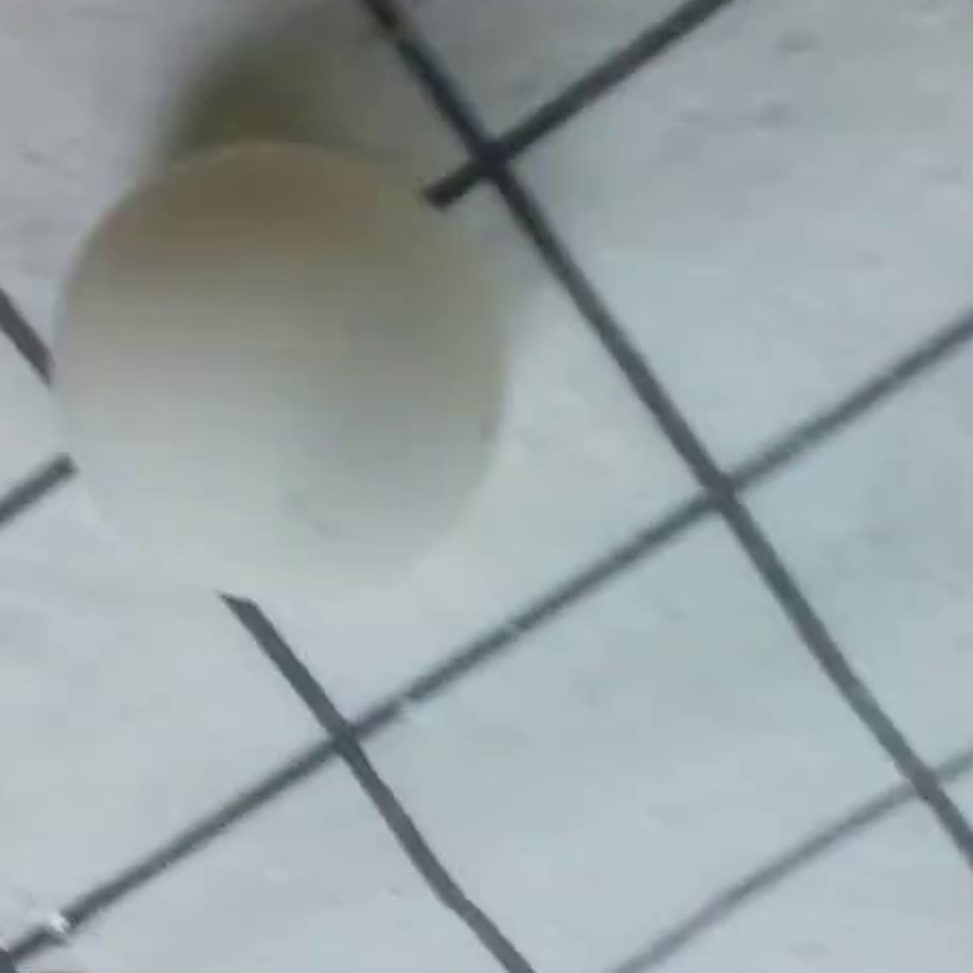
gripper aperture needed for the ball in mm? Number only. 39
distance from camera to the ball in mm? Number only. 159
